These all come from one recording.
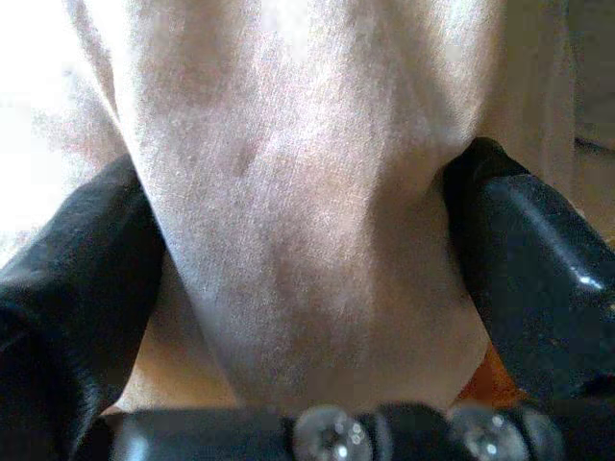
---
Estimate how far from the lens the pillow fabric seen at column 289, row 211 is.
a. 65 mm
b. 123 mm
a.
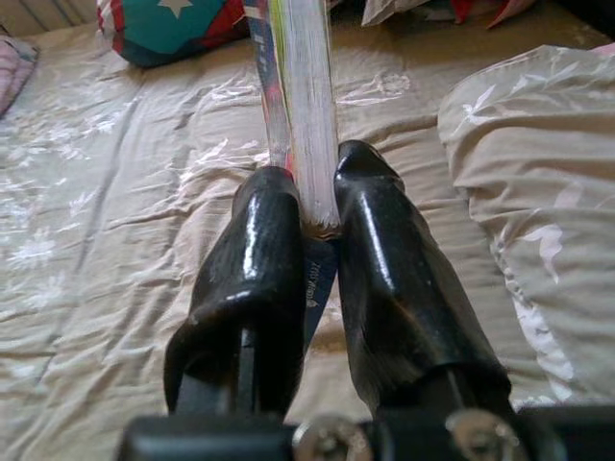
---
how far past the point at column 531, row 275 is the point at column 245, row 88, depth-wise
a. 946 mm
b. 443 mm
b.
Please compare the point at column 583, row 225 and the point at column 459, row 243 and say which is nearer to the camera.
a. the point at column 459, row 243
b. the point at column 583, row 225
b.
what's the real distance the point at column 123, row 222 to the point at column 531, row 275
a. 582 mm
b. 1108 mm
a.
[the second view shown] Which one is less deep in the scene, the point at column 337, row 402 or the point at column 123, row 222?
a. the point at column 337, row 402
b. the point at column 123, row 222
a.
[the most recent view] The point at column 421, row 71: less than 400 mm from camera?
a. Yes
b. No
b.
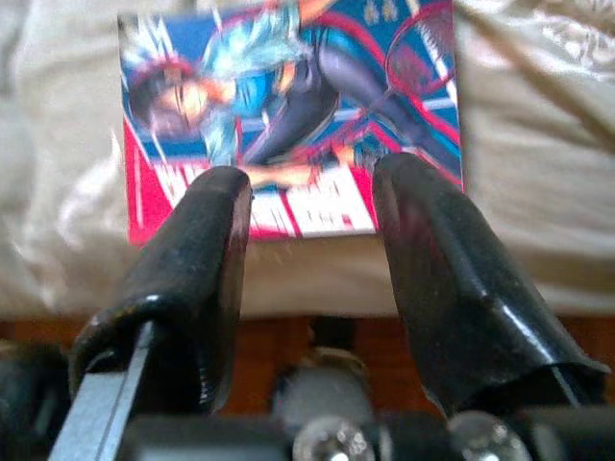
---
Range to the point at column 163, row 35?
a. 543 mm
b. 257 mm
b.
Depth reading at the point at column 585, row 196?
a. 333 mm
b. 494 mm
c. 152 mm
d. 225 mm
d.
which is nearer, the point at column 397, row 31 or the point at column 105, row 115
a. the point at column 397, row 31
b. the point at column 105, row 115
a.
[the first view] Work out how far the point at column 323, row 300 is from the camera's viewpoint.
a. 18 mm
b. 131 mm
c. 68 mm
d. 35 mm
c.
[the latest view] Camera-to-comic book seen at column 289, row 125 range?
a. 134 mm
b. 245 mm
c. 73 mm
b.
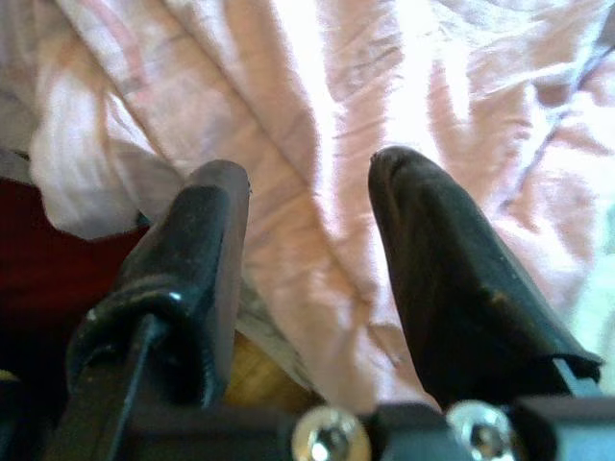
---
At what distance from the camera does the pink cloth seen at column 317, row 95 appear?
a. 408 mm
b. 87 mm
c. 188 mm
c.
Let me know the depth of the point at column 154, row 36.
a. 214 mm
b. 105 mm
a.
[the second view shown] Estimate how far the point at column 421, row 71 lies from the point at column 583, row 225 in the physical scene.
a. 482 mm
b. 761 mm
a.
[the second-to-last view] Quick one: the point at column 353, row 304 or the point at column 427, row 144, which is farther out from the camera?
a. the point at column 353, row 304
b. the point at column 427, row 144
a.
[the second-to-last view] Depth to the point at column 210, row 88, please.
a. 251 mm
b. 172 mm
a.
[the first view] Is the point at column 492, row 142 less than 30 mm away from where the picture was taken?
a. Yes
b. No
b.
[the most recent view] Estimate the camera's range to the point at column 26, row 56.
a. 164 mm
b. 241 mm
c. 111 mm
b.
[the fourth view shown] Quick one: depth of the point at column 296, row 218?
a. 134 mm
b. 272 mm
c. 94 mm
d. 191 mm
d.
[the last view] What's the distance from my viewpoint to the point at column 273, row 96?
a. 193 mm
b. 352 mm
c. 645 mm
a.
